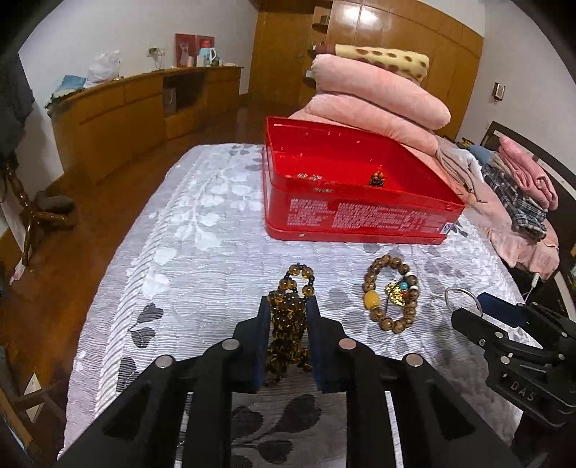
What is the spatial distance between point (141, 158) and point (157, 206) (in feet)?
4.908

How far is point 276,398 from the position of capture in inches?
4.48

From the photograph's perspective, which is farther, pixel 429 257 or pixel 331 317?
pixel 429 257

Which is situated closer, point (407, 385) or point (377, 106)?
point (407, 385)

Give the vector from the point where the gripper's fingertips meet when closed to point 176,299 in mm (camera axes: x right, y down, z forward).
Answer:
(-85, 7, 21)

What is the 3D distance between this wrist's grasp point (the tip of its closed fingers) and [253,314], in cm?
3.8

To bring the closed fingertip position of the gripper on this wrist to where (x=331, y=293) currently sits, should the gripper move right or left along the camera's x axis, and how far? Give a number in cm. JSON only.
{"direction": "right", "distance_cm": 3.6}

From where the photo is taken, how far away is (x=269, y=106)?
9.325 ft

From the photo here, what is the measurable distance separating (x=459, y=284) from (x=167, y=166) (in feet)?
4.964

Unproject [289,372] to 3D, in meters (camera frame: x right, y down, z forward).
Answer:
(0.001, 0.083, 0.128)

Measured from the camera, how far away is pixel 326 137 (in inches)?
13.90

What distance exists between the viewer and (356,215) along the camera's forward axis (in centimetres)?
20.0

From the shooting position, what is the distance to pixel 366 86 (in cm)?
68.0

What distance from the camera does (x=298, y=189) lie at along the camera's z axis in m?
0.175

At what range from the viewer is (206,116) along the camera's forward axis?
1.786m

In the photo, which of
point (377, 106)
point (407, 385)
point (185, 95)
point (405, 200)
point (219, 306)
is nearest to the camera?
point (407, 385)

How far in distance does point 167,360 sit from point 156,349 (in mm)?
83

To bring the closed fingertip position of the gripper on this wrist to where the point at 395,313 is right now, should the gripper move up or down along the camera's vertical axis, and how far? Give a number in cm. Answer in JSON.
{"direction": "down", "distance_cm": 2.4}

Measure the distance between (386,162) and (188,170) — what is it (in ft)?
1.179

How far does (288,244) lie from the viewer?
0.695 ft

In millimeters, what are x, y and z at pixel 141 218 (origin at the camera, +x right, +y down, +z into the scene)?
(-165, -30, 208)

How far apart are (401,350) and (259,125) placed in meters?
2.334

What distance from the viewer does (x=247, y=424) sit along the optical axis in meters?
0.098

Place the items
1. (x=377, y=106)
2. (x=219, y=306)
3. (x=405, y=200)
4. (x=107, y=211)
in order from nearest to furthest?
(x=219, y=306)
(x=405, y=200)
(x=377, y=106)
(x=107, y=211)

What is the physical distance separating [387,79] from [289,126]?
0.695 metres

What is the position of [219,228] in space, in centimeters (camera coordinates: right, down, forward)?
(-6.8, -1.7, 21.2)
